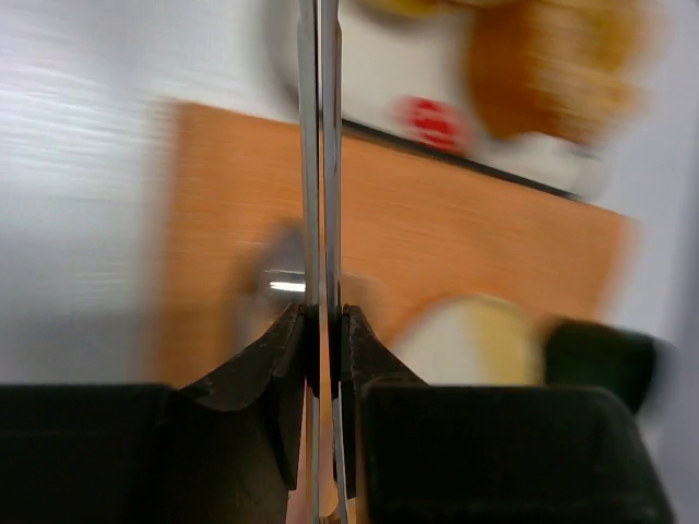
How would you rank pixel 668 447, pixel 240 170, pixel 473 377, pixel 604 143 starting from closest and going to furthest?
pixel 240 170 < pixel 473 377 < pixel 604 143 < pixel 668 447

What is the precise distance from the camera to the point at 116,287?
19.8 cm

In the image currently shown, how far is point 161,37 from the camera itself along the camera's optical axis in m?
0.192

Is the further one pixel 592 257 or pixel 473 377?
pixel 592 257

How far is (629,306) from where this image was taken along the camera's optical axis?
0.542 meters

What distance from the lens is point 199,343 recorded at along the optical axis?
0.217 m

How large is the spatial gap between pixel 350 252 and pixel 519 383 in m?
0.233

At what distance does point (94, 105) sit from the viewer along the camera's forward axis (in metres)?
0.182

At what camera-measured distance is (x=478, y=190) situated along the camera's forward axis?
0.315 meters

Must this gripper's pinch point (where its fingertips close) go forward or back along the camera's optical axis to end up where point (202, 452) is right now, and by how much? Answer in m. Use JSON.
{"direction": "back", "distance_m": 0.101}

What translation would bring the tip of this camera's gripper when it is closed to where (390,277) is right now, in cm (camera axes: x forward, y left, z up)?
(13.8, -3.8, 0.9)

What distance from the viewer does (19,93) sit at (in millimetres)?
167

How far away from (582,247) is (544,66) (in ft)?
0.686

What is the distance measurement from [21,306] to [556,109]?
31.3 centimetres

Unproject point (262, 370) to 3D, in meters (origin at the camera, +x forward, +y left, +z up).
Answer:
(0.088, 0.016, -0.021)

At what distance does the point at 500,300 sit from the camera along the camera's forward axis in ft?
1.133

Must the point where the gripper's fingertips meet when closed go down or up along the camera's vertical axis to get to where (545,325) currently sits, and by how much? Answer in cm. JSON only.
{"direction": "down", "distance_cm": 4.1}

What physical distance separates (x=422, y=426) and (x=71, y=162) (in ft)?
0.656

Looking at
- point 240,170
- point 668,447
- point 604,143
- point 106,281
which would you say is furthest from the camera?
point 668,447

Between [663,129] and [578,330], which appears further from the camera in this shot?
[663,129]

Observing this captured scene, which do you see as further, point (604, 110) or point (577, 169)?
point (577, 169)

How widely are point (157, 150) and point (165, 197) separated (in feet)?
0.072

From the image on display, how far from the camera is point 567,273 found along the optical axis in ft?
1.346

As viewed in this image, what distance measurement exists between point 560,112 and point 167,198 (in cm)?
24.5

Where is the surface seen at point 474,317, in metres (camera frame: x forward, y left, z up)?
(0.338, -0.105, -0.040)

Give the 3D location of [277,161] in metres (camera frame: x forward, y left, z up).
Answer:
(0.226, 0.033, 0.055)

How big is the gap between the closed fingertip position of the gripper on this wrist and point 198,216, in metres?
0.096
